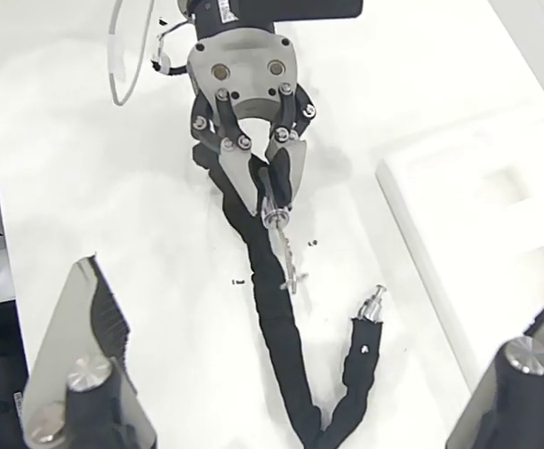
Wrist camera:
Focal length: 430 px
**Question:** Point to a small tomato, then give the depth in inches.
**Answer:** Not visible

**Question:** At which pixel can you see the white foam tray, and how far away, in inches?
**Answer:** (x=420, y=202), 15 in

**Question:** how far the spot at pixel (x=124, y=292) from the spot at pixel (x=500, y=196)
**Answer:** 15 in

